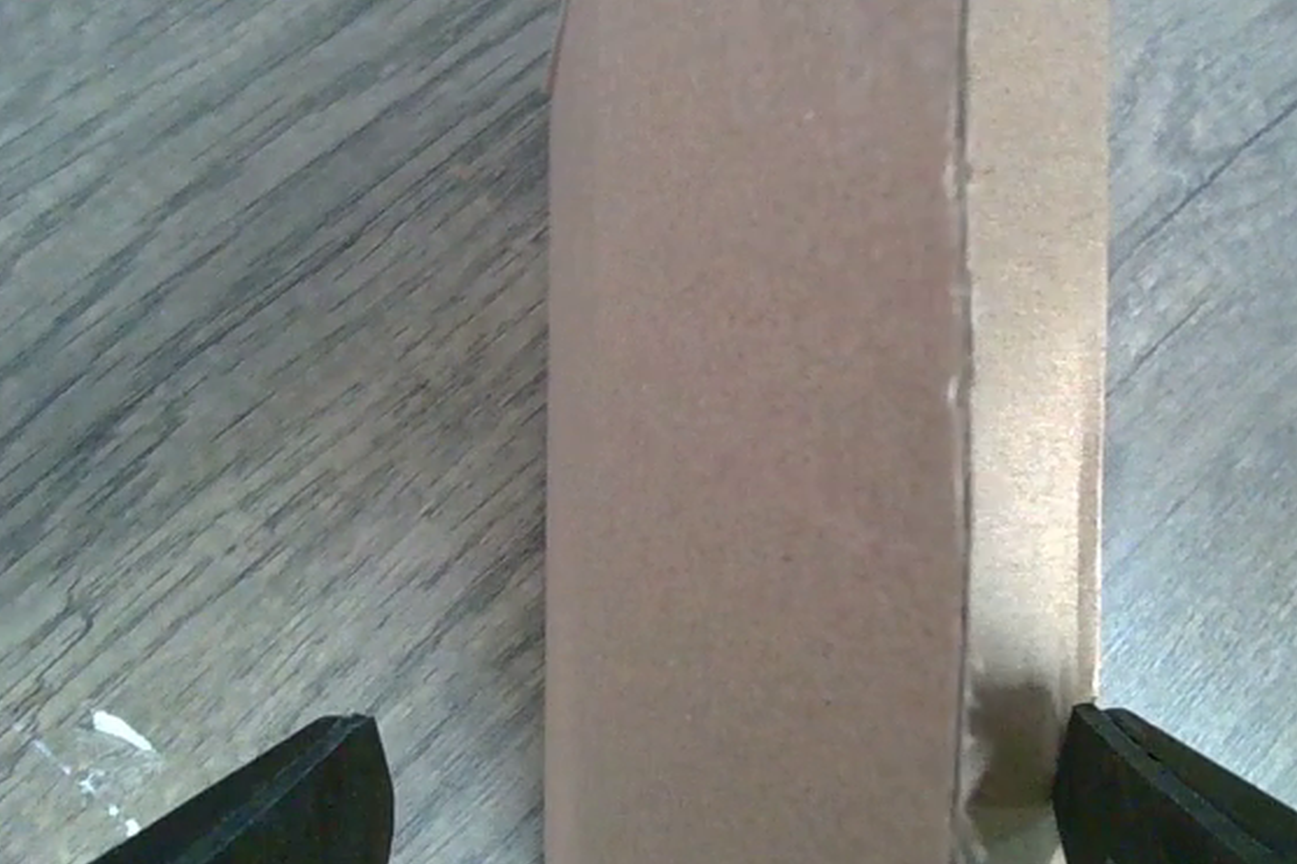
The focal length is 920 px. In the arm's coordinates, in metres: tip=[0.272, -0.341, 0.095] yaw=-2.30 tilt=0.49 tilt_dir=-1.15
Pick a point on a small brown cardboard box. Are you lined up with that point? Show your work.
Small brown cardboard box: pixel (858, 24)
Where the gripper would land: (631, 617)
Gap right in the picture: about 0.012 m
Gap up in the picture: about 0.074 m
Picture right, in the arm's axes = (cos(yaw), sin(yaw)) = (cos(-2.30), sin(-2.30)) = (-0.666, -0.746)
Picture up, in the arm's axes = (-sin(yaw), cos(yaw)) = (0.746, -0.666)
Move = gap right * picture right + gap up * picture up = 0.012 * (-0.666, -0.746) + 0.074 * (0.746, -0.666) = (0.047, -0.058) m
Goal = tip + move = (0.272, -0.341) + (0.047, -0.058) = (0.319, -0.399) m
Distance to move = sqrt(0.047^2 + (-0.058)^2) = 0.075 m
Lined up (within 0.02 m)? 0.075 >= 0.02, so no
